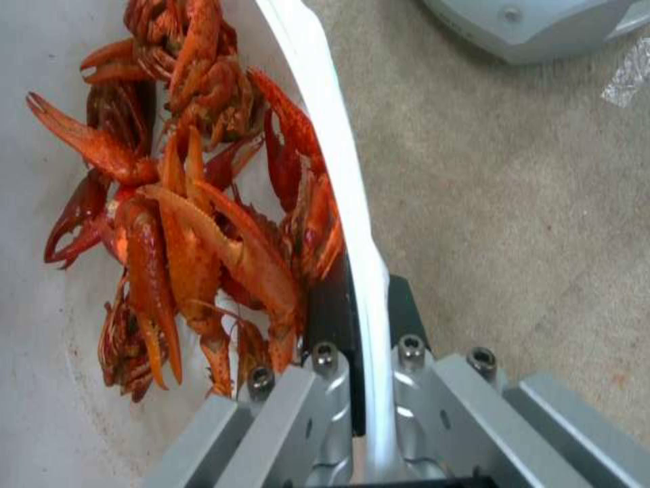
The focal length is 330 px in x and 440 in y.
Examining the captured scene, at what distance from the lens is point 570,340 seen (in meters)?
0.620

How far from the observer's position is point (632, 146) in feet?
1.888

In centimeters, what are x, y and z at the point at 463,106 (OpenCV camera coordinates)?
(27.5, -20.7, 65.5)

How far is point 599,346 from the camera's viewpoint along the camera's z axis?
60.7 centimetres

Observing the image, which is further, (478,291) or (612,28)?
(478,291)

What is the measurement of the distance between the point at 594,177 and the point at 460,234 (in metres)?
0.238

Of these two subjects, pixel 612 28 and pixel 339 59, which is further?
pixel 339 59

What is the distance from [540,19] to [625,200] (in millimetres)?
308

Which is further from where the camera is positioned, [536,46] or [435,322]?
[435,322]

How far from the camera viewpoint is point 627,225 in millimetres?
583

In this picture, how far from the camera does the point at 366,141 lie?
728 millimetres

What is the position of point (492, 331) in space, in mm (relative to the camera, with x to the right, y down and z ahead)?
(339, 130, 666)

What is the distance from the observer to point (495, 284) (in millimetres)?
657

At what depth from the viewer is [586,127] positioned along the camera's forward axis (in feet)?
1.944

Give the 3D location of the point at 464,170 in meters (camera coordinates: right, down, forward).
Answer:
(0.279, -0.113, 0.662)

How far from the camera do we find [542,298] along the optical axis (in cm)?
63.1

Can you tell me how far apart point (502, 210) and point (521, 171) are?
0.064 m

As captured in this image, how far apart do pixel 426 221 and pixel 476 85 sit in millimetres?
220

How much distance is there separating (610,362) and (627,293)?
10.0cm

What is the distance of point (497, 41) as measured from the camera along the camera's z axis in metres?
0.544

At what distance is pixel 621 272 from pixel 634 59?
0.913 ft
